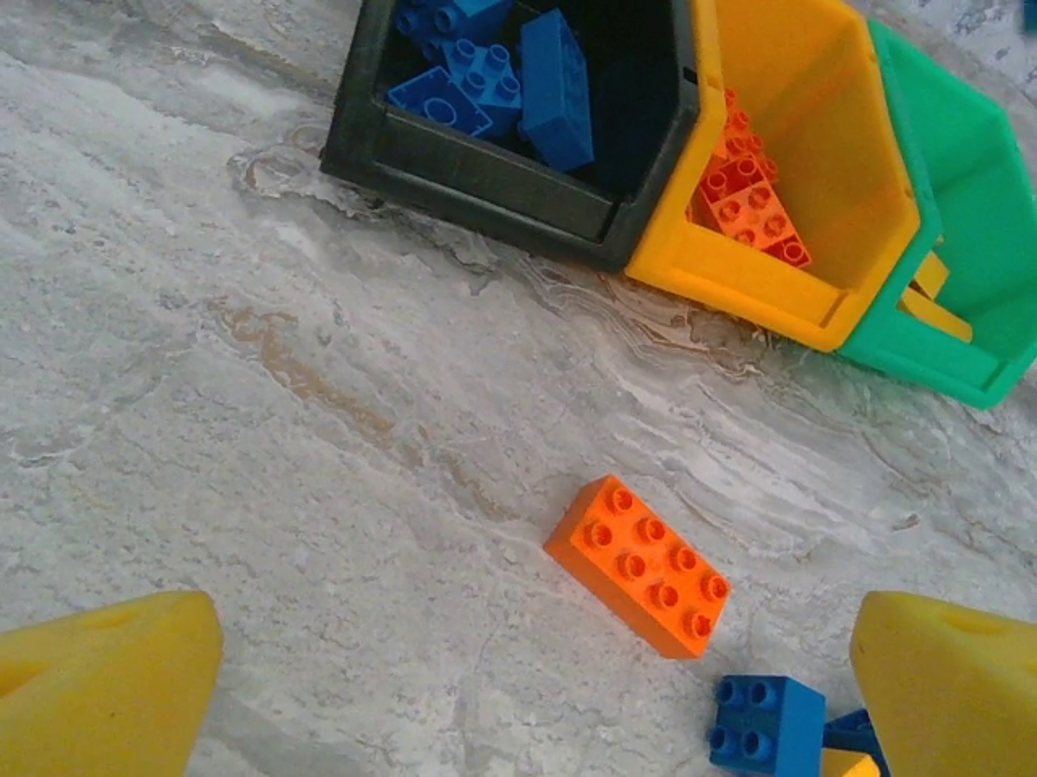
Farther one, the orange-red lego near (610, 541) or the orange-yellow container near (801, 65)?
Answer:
the orange-yellow container
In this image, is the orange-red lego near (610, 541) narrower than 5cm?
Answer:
yes
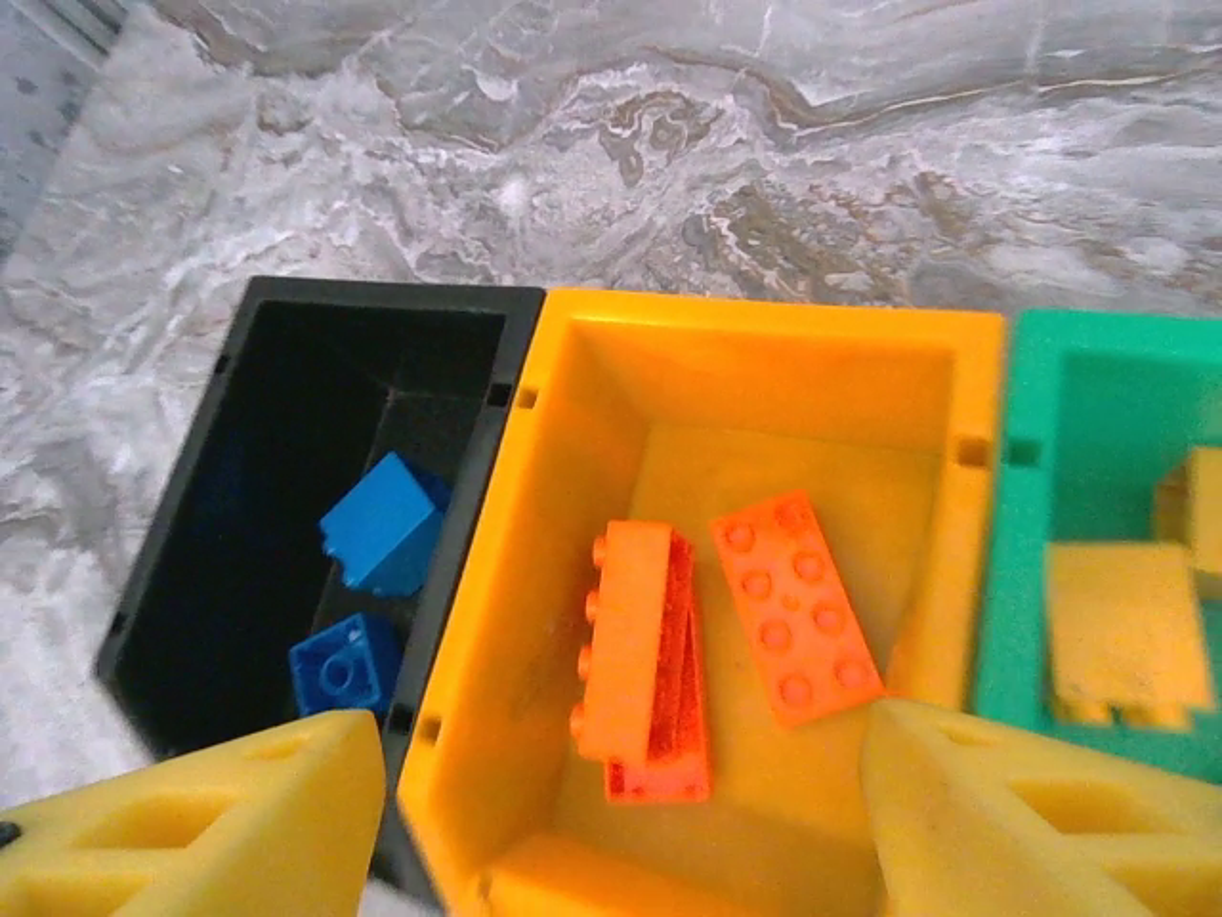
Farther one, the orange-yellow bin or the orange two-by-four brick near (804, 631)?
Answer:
the orange-yellow bin
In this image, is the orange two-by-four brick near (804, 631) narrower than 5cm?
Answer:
yes
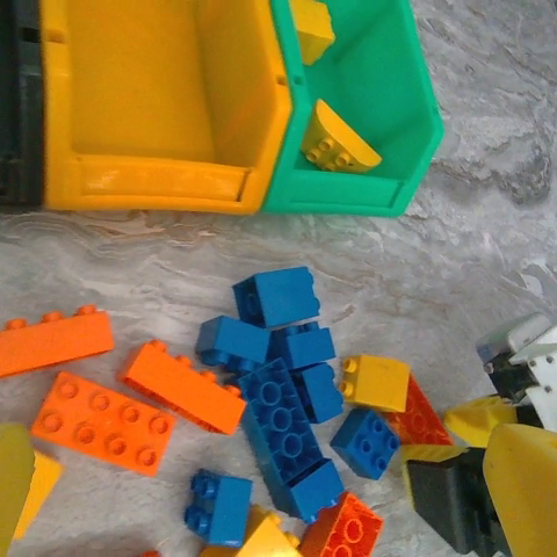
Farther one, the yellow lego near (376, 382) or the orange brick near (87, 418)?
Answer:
the yellow lego
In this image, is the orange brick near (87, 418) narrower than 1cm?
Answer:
no
